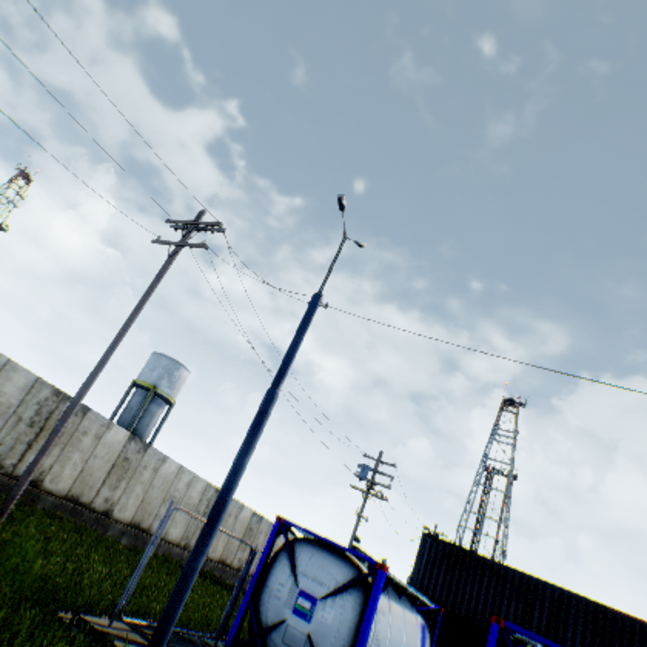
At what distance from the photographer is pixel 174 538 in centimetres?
2295

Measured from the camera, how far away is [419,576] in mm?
24630

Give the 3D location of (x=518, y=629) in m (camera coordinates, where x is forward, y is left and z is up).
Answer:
(10.36, -3.59, -5.65)

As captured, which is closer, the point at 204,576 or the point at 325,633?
the point at 325,633

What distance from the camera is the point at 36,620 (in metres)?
6.61

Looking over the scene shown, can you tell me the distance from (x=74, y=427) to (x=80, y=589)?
8890 mm

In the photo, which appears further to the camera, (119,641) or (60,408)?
(60,408)

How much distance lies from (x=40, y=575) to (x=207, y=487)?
15.1 m

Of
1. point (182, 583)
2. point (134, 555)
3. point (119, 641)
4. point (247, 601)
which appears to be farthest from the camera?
point (134, 555)

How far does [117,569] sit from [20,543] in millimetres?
4449

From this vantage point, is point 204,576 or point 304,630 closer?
point 304,630

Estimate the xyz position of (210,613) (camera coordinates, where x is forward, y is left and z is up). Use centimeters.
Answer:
(1392, 309, -761)

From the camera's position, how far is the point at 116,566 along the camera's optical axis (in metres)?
14.0

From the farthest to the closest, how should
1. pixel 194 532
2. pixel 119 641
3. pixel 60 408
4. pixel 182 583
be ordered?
1. pixel 194 532
2. pixel 60 408
3. pixel 182 583
4. pixel 119 641

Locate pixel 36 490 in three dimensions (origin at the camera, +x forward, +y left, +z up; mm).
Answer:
(16462, 9618, -5473)

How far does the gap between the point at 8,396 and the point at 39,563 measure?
7.43m

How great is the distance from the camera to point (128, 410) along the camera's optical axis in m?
43.6

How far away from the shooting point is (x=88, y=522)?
18.6 meters

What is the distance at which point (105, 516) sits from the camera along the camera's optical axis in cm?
1927

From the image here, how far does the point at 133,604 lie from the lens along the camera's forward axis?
33.6 feet

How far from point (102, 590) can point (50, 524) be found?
15.8 feet

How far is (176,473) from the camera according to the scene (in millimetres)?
22288

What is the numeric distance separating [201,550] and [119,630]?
1820mm
